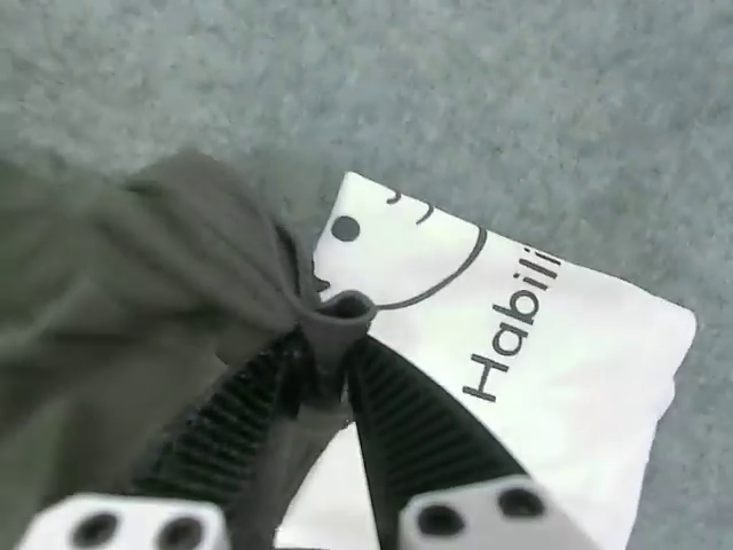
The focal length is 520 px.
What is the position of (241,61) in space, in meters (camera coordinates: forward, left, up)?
(0.200, 0.045, 0.079)

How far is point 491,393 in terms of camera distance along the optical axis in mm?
216

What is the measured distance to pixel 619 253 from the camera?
0.785ft

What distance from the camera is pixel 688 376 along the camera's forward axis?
0.836 feet

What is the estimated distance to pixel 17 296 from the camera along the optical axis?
0.582 ft

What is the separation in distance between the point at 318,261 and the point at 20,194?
0.358 ft

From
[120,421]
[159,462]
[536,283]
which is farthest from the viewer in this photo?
[536,283]

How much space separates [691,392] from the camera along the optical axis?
256 mm

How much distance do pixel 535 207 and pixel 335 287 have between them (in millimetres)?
97

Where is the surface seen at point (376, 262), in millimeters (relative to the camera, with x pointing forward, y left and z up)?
(203, -7, 2)

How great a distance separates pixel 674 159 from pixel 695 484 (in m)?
0.164

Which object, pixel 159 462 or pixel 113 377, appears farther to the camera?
pixel 113 377

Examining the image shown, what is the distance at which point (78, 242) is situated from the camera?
180 mm

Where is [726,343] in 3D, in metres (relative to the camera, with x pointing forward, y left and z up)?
(0.256, -0.181, -0.036)

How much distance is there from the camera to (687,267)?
247 millimetres

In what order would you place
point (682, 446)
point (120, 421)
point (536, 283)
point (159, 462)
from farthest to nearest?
point (682, 446) → point (536, 283) → point (120, 421) → point (159, 462)

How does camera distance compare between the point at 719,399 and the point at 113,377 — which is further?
the point at 719,399

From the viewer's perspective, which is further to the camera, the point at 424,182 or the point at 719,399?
the point at 719,399

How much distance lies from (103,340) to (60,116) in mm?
84

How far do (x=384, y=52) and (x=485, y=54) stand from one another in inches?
1.69

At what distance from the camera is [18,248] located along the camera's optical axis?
0.179 metres

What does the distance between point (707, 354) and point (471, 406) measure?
0.132 m

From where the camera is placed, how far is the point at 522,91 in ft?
0.726
